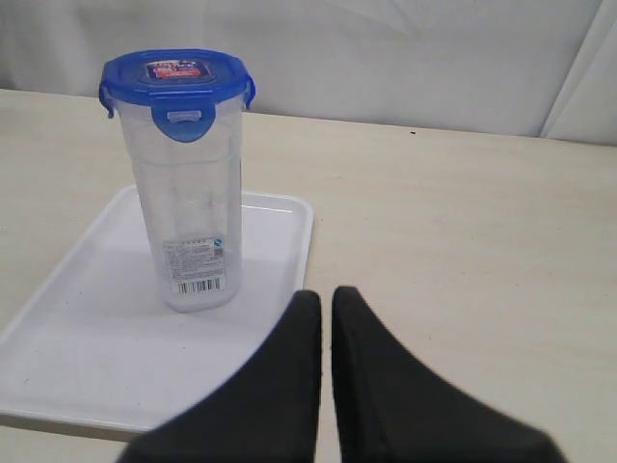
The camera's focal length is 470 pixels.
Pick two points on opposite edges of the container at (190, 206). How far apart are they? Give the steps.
Real span ~ 18.0 cm
Edge pixels: (163, 49), (239, 284)
Apparent span = sqrt((239 - 163)**2 + (284 - 49)**2) = 247 px
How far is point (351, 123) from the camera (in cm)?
67.9
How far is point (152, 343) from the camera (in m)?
0.336
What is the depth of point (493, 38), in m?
0.609
